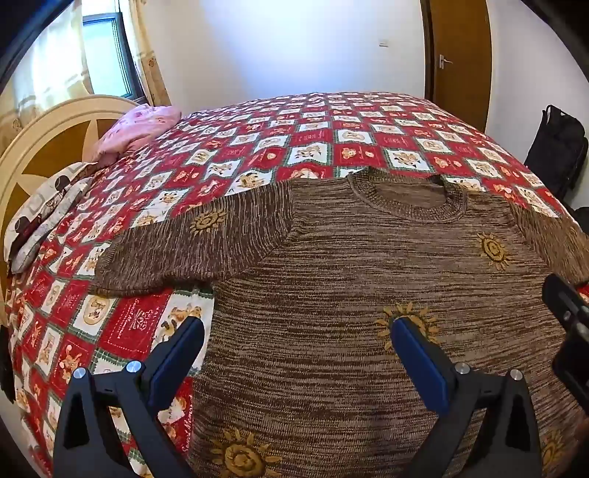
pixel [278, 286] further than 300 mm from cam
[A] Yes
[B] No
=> B
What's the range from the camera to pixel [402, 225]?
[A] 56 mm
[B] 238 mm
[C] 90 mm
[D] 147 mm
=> B
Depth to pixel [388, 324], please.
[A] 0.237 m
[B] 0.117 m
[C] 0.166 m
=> C
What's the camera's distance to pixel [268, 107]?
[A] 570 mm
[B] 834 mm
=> B
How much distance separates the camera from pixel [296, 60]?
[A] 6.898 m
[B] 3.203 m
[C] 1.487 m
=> C
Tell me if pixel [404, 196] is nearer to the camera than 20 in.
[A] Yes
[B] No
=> A
